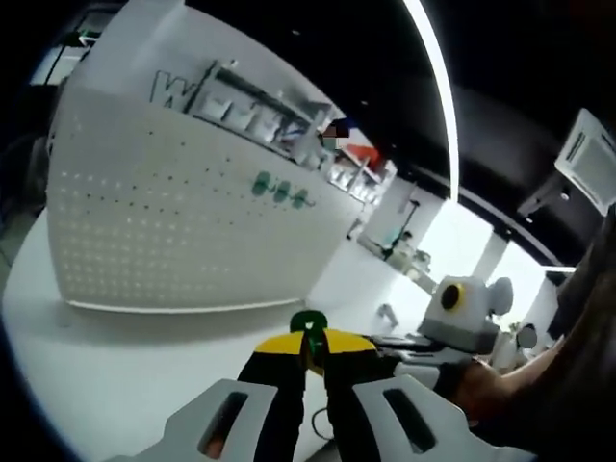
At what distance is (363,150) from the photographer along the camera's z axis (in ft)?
13.742

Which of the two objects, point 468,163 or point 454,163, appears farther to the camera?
point 468,163

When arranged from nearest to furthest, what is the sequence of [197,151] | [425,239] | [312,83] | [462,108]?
1. [197,151]
2. [462,108]
3. [312,83]
4. [425,239]

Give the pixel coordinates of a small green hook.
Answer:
(309,322)

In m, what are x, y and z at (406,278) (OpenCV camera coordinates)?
(0.920, 0.414, 1.778)

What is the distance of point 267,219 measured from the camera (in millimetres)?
397

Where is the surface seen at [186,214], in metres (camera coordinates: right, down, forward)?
(-0.196, -0.033, 0.280)

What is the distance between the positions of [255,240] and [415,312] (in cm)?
109.4

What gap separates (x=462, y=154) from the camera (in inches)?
106.24

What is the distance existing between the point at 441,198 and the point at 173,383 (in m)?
6.210

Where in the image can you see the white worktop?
[115, 366]

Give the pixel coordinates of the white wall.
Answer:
[144, 67]

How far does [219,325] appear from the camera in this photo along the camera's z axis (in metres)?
0.396

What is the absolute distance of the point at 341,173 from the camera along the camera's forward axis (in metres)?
3.563

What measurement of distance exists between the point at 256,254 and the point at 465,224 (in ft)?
19.286

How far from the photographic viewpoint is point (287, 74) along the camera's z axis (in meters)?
2.313

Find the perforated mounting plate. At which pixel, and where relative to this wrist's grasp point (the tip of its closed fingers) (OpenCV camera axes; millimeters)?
(182,220), offset (-202, -73, 156)

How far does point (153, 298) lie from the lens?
0.302m

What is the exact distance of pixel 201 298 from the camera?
0.387 m

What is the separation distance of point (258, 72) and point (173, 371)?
3082 millimetres

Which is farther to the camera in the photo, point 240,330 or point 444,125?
point 444,125
